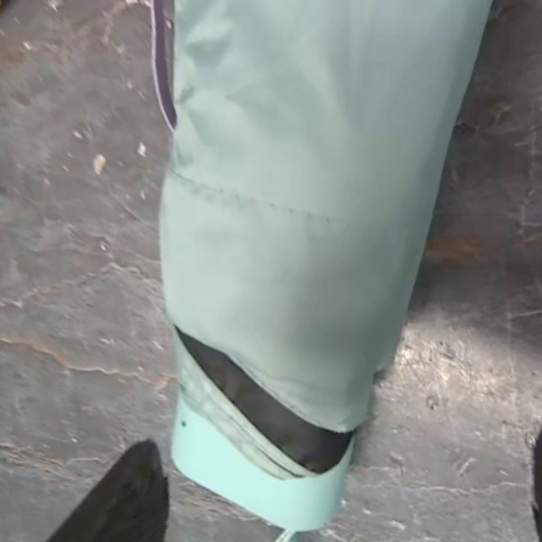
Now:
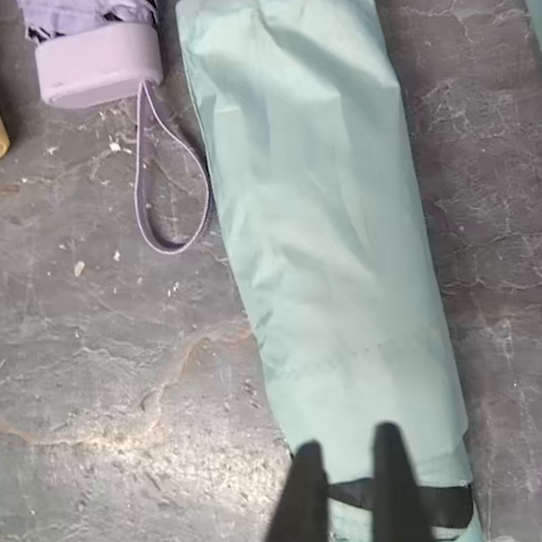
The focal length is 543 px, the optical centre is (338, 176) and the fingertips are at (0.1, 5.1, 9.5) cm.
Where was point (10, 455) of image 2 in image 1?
[45, 375]
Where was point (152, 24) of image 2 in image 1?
out of view
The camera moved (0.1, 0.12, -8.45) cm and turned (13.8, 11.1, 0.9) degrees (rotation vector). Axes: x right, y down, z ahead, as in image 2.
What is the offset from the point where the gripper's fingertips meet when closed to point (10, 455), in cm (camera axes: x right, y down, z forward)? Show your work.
In image 1: (45, 375)
Lens distortion: small
With the camera's turn undone = (45, 375) rotated by (-13.8, -11.1, -0.9) degrees = (-163, 596)
Parallax in x = -163 - 10 = -173 px
Pixels from centre = -163 - 338 = -501 px
Depth = (focal length × move right - pixels from centre × move ahead) / parallax = (543 × 0.1 - (-501) × (-8.45)) / (-173) = (54.3 - 4233.45) / (-173) = -4179.15 / (-173) = 24.2 cm
Right of the camera ≈ -14.6 cm
Down from the camera ≈ 11.6 cm
From the fingertips = (right, down, depth) - fingertips = (-14.6, 11.6, 24.2) - (0.1, 5.1, 9.5) = (-14.7, 6.5, 14.7) cm
If I closed now, would that point be between the fingertips? no
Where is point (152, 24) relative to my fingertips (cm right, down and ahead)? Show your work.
In image 1: out of view, so can't triangulate
Depth by eye ≈ 24.9 cm
Right of the camera ≈ -8.5 cm
Down from the camera ≈ -6.5 cm
From the fingertips = (right, down, depth) - fingertips = (-8.5, -6.5, 24.9) - (0.1, 5.1, 9.5) = (-8.6, -11.6, 15.4) cm
If I closed now, would that point be between the fingertips? no
